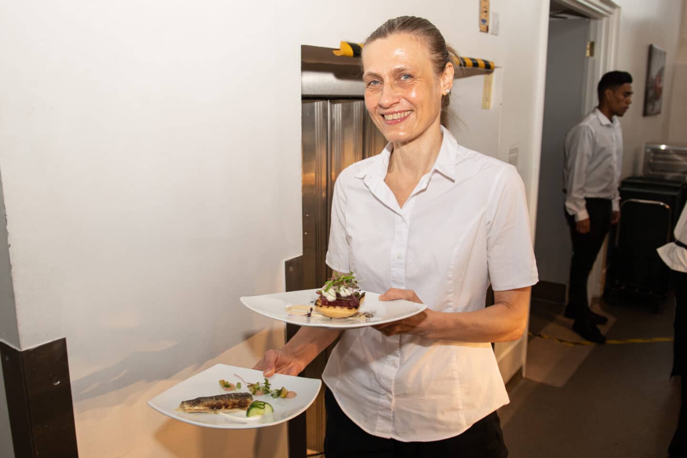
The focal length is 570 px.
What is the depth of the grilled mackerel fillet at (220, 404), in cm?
119.4
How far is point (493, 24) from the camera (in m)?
2.729
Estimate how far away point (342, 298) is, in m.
1.307
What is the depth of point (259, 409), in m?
1.207
